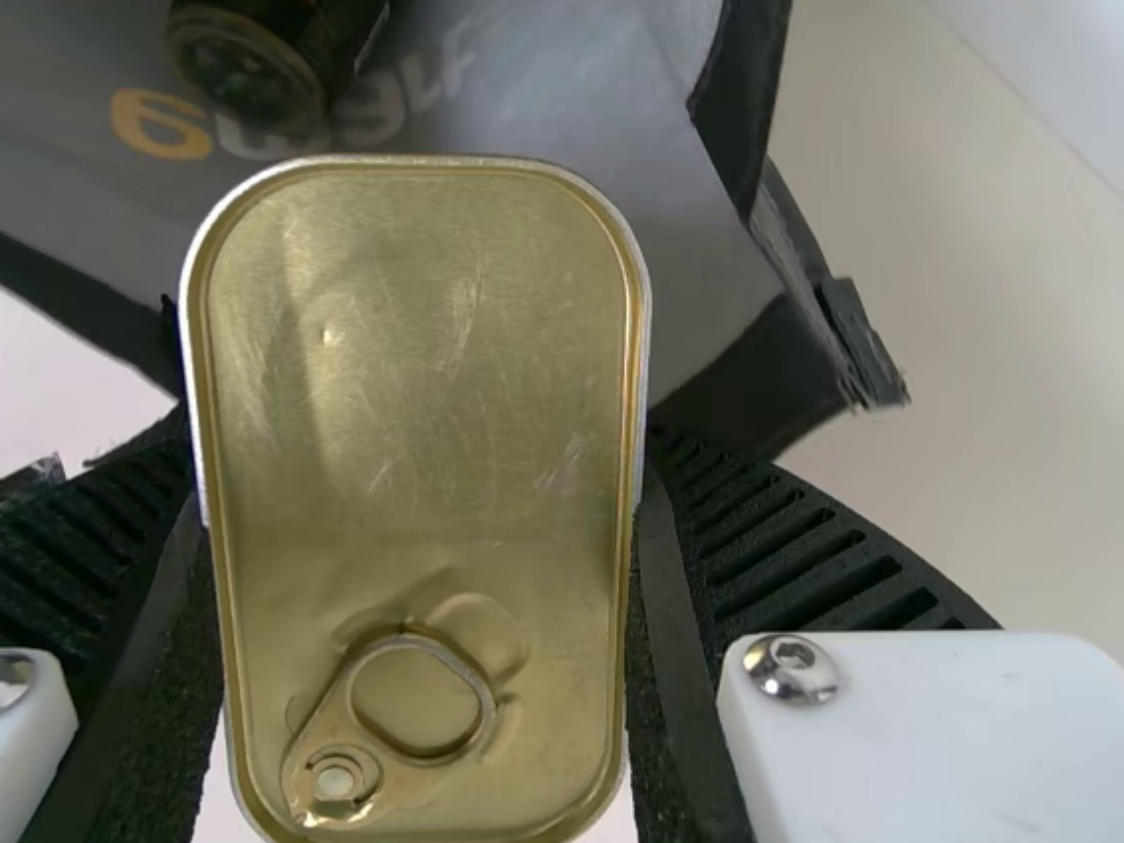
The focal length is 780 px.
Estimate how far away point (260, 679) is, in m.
0.099
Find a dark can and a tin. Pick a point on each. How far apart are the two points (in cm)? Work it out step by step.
Dark can: pixel (282, 24), depth ~ 26.4 cm
Tin: pixel (421, 469), depth ~ 9.6 cm
Difference across the image ~ 14.8 cm
Depth difference = 26.4 - 9.6 = 16.8 cm
Distance = sqrt(difference across the image**2 + depth difference**2) = sqrt(14.8**2 + 16.8**2) = 22.4 cm
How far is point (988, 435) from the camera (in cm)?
24.9
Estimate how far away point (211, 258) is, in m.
0.090
